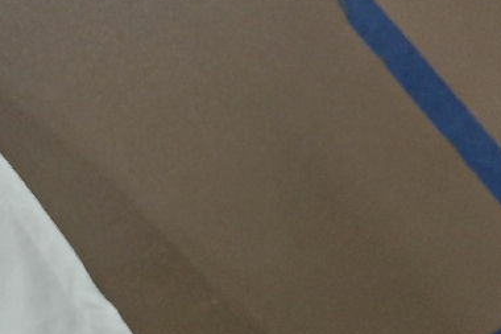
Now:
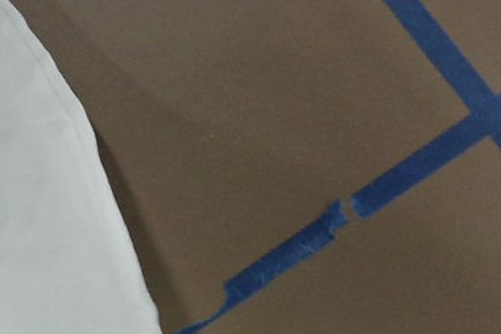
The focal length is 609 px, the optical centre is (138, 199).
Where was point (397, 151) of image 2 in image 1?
[467, 331]
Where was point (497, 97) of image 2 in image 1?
out of view
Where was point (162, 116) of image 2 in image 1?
[147, 272]
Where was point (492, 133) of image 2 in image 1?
out of view
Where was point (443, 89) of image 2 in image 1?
out of view
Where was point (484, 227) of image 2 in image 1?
out of view
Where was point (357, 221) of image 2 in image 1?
out of view
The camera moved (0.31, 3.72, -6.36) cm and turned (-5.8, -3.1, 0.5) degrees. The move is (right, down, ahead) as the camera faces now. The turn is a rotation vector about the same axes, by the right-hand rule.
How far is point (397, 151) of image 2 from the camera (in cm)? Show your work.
Match in image 1: (467, 331)
Lens distortion: small
Without the rotation = (467, 331) rotated by (5.8, 3.1, -0.5) degrees = (506, 268)
Parallax in y = 268 - 151 = 117 px
Pixels from centre = 268 - 199 = 69 px
Depth = (focal length * move down - pixels from centre * move ahead) / parallax = (609 * 3.72 - 69 * (-6.36)) / 117 = (2265.48 - (-438.84)) / 117 = 2704.32 / 117 = 23.1 cm
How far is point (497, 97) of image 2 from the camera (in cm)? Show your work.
Match in image 1: out of view, so can't triangulate
Estimated depth: about 22.2 cm
